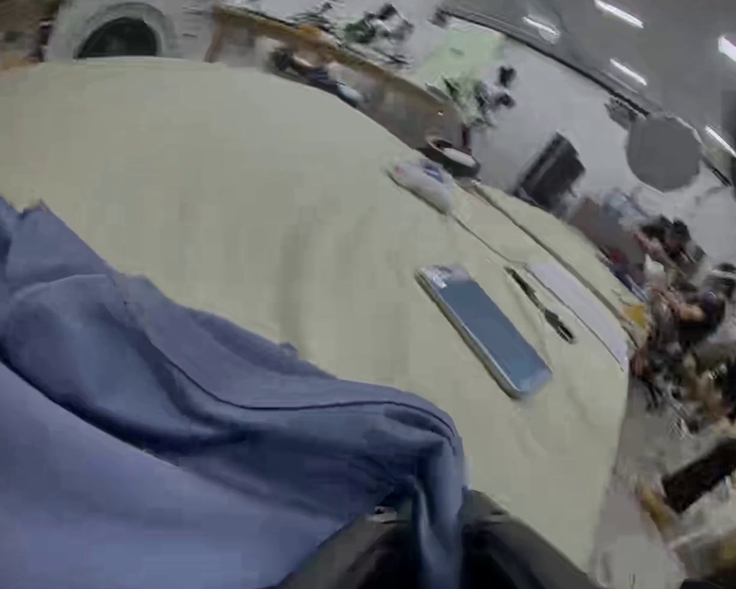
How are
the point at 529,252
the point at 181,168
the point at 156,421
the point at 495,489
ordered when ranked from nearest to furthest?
the point at 156,421, the point at 495,489, the point at 181,168, the point at 529,252

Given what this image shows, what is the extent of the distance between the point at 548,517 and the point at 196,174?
39.9 cm

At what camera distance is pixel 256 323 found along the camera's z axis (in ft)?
0.640

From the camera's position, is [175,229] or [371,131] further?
[371,131]

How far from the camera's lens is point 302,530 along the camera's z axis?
8.9 cm

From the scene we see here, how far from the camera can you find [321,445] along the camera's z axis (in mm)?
101

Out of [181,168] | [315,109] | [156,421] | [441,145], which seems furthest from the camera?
[441,145]

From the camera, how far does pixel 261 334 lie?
0.624 ft

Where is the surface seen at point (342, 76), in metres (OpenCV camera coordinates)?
(-0.440, -2.807, 3.921)

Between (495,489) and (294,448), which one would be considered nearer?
(294,448)

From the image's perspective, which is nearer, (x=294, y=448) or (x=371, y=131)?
(x=294, y=448)

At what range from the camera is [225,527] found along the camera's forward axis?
8.2 cm

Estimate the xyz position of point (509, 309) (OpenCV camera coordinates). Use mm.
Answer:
(151, 14, 345)

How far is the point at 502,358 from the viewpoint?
264mm

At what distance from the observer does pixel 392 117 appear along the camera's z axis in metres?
4.614

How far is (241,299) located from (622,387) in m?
0.444

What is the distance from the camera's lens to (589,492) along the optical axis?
195mm

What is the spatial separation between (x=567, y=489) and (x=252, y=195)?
36.0 centimetres

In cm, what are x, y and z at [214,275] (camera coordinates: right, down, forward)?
(-9.9, -1.4, 21.0)

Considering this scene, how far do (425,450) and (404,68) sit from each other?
5171 millimetres

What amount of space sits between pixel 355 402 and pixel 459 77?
522.9 cm

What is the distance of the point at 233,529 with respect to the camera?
0.271ft

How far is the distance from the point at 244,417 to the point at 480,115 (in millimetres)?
4164
